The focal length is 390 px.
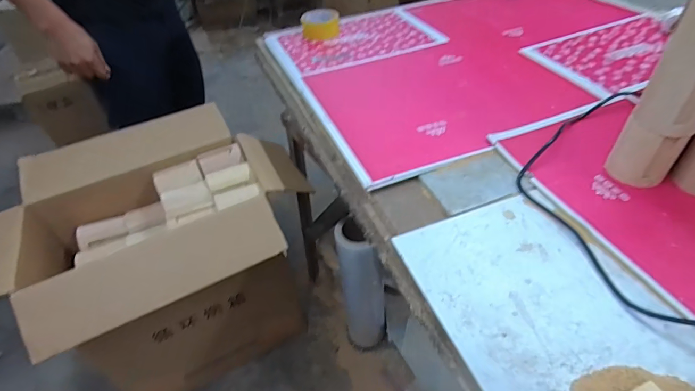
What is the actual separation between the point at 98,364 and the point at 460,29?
1.316 meters

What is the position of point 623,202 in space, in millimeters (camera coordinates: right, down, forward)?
(410, 10, 575)

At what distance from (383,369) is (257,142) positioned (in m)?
0.684

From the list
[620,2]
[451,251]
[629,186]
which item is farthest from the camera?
[620,2]

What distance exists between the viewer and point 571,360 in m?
0.418

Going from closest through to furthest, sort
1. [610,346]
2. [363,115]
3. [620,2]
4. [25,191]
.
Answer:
[610,346] < [363,115] < [25,191] < [620,2]

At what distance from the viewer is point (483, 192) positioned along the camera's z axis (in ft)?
1.971

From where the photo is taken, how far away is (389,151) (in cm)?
68.1

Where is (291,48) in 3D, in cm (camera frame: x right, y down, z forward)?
(-14.8, -39.2, 103.5)

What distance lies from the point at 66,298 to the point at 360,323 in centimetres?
66.0

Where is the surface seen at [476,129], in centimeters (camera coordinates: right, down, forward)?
(23.8, -12.3, 71.6)

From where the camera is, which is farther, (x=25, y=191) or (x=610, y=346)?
(x=25, y=191)

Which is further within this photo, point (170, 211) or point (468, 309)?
point (170, 211)

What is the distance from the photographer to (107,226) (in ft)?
2.980

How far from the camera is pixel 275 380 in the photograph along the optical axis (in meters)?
1.104

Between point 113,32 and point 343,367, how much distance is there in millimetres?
1084

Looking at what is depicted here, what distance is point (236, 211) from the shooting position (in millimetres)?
757

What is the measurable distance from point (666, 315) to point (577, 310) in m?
0.098

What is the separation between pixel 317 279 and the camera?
1348 millimetres

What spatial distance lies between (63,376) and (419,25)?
144.3cm

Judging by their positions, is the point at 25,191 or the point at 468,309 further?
the point at 25,191

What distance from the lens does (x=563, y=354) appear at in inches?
16.64

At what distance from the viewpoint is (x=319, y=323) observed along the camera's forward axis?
1.202 metres
